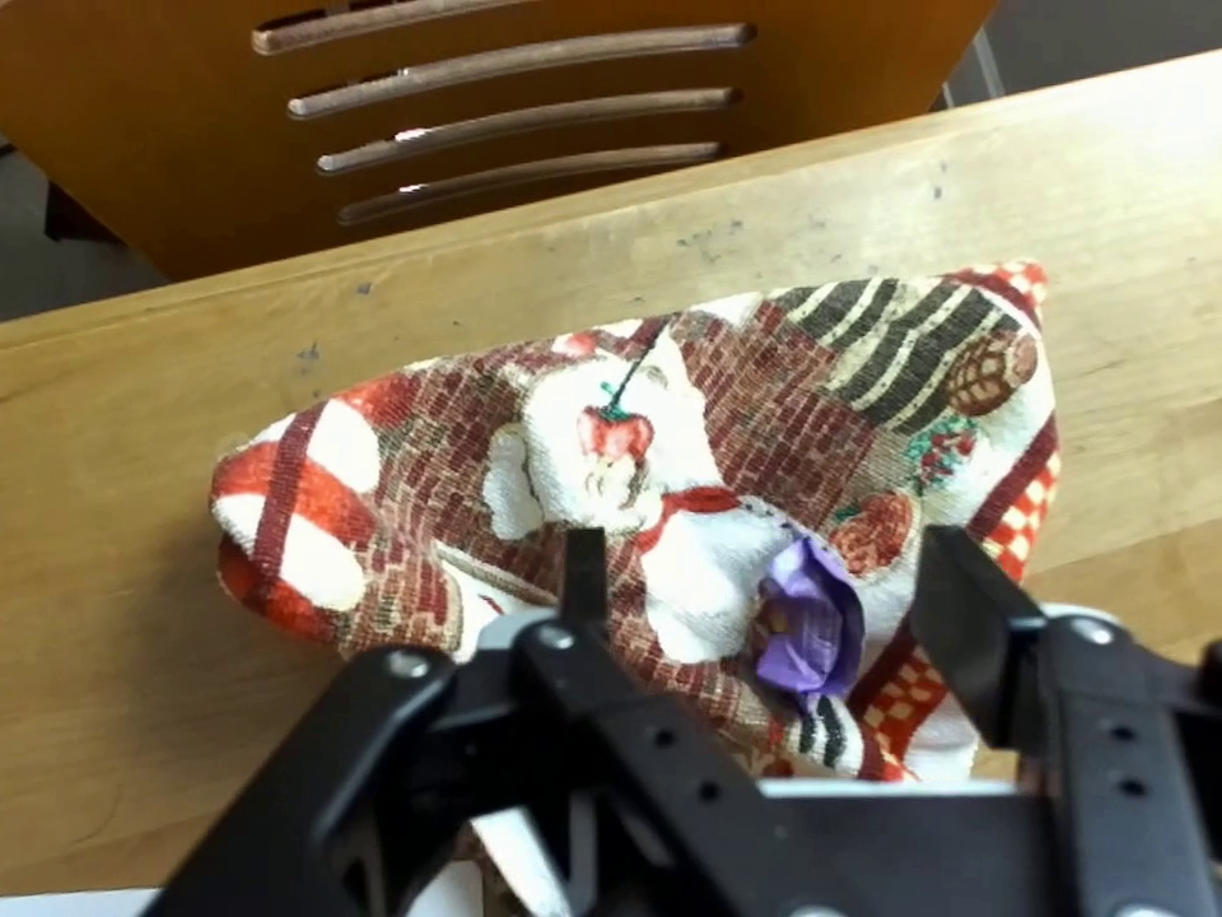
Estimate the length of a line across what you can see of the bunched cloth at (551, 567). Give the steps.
Actual span ≈ 25.4 cm
Opposite edges: (238, 602), (1045, 514)
Span in pixels = √((1045 - 238)² + (602 - 514)²) = 812 px
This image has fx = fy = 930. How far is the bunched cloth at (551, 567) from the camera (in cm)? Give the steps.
Depth = focal length × actual span / span in pixels = 930 × 25.4 / 812 = 29.1 cm
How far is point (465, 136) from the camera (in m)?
0.439
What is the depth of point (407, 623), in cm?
27.8
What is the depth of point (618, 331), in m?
0.338
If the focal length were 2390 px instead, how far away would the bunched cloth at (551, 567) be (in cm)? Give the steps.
Depth = focal length × actual span / span in pixels = 2390 × 25.4 / 812 = 74.8 cm
